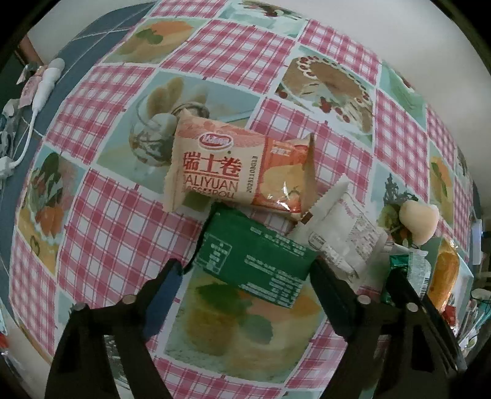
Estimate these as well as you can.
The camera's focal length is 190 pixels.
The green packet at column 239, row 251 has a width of 0.04 m.
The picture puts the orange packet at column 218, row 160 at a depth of 0.10 m.
